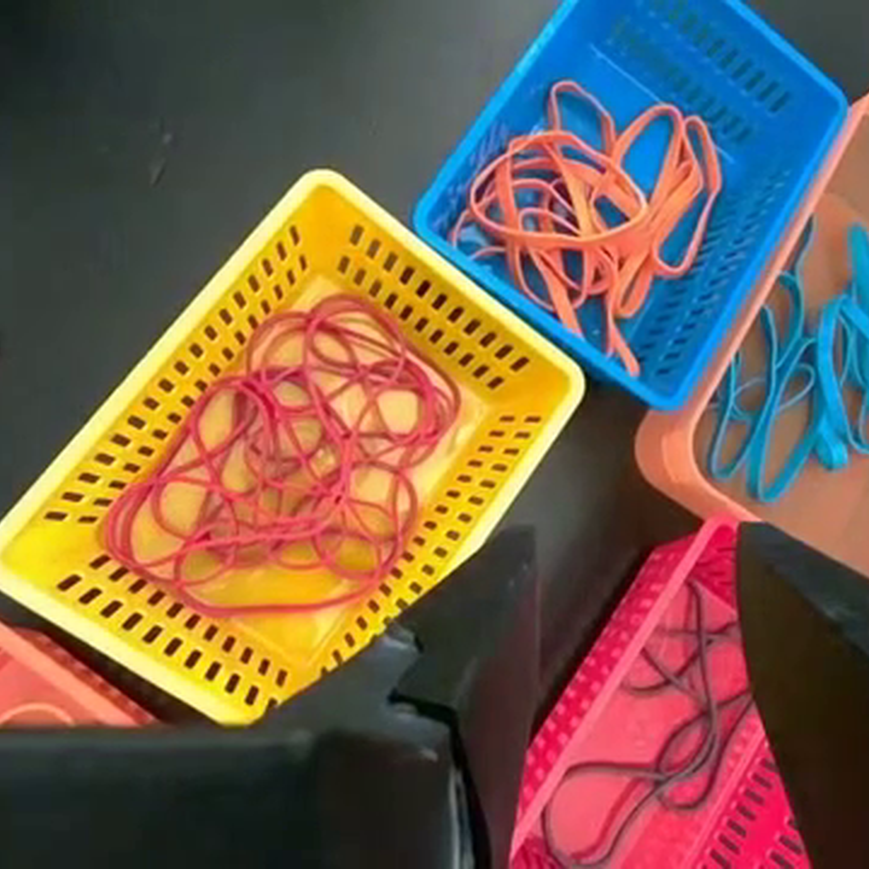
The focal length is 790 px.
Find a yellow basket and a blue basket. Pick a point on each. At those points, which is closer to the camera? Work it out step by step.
Yellow basket: pixel (329, 245), depth: about 27.4 cm
Blue basket: pixel (689, 51), depth: about 32.0 cm
Compare the depths: 27.4 < 32.0
Closer: yellow basket
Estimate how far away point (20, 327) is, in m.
0.266
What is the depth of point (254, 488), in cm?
28.0
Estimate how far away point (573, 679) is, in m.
0.311
